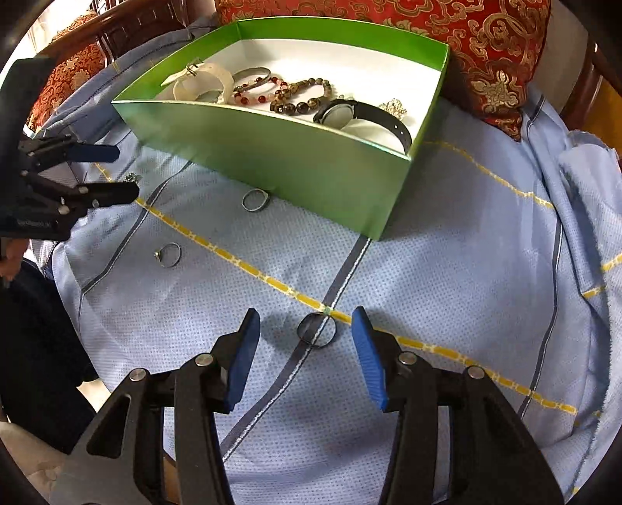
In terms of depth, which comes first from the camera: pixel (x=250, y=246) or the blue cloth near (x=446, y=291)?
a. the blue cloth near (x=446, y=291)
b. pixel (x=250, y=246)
a.
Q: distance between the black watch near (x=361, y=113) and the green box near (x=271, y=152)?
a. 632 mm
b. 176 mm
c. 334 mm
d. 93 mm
d.
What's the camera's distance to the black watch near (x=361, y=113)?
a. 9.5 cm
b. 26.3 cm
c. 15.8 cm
c.
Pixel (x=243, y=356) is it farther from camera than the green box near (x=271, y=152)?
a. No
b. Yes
a.
